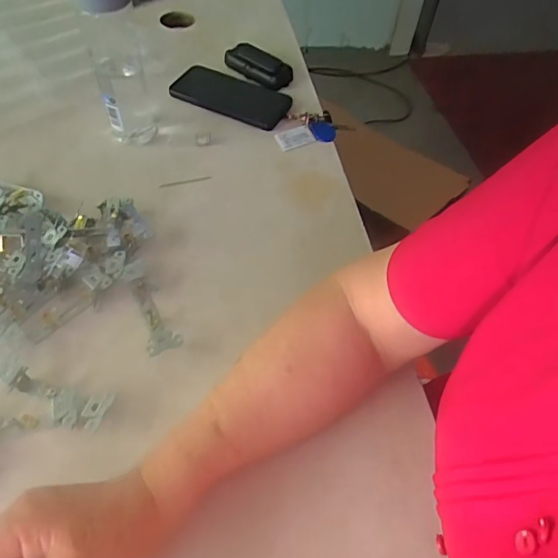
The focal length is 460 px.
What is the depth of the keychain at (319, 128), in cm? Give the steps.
Edges: (276, 142), (352, 127)
Actual size ≈ 10.6 cm
Apparent size = √((352 − 276)² + (142 − 127)²) = 77 px
Distance from the camera = focal length × actual size / apparent size = 460 × 10.6 / 77 = 63.3 cm
